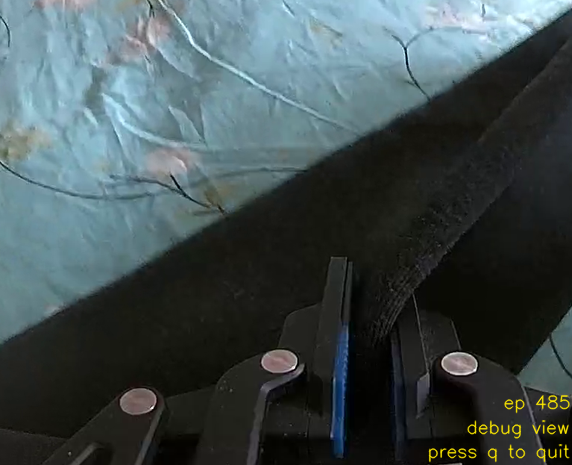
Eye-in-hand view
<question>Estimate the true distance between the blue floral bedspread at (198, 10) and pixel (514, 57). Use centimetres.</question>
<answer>25.3 cm.</answer>
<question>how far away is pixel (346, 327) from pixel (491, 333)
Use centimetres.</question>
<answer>11.7 cm.</answer>
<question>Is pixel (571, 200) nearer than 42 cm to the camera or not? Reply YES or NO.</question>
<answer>YES.</answer>
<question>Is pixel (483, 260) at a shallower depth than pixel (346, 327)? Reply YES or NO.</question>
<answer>NO.</answer>
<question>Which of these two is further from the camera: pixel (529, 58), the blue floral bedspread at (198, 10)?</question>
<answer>The blue floral bedspread at (198, 10).</answer>
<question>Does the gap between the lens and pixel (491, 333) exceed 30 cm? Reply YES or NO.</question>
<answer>NO.</answer>
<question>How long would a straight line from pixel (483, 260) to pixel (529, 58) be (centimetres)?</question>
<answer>15.7 cm.</answer>
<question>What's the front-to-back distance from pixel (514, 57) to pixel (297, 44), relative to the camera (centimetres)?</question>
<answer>4.8 cm.</answer>
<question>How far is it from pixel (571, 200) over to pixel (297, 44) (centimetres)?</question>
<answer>21.2 cm.</answer>
